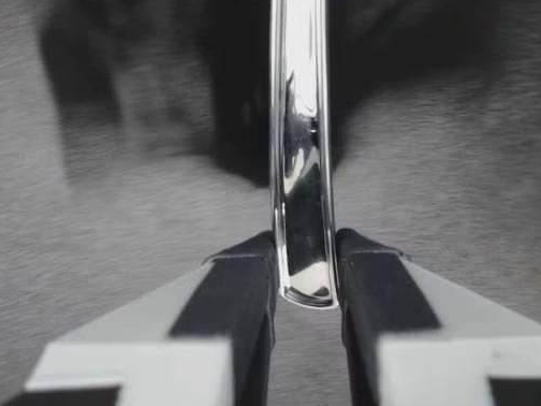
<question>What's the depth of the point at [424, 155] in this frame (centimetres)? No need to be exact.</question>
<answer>about 17 centimetres</answer>
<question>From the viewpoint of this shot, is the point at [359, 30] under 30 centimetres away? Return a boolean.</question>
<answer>true</answer>
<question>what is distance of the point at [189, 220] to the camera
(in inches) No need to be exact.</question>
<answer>about 7 inches</answer>
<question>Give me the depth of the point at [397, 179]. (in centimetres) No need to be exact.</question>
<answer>about 17 centimetres</answer>
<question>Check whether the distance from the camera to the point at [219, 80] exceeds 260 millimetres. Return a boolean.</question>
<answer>false</answer>
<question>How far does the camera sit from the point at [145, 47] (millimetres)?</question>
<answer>about 154 millimetres</answer>
